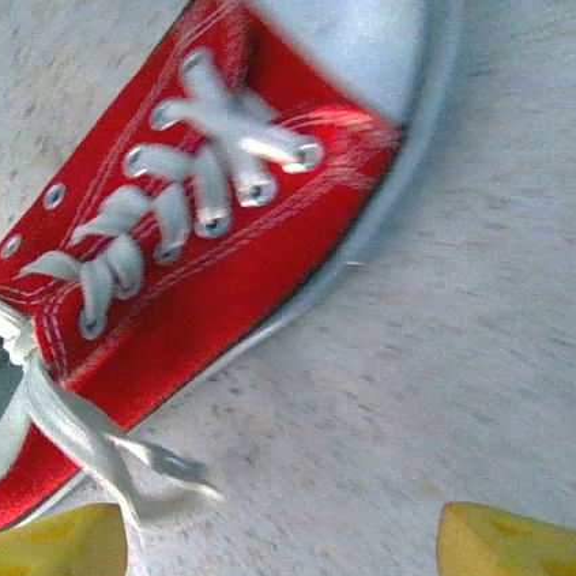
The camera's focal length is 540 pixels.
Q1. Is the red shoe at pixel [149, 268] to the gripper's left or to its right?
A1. Should be left.

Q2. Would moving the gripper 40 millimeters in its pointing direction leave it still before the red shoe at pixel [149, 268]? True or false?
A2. True

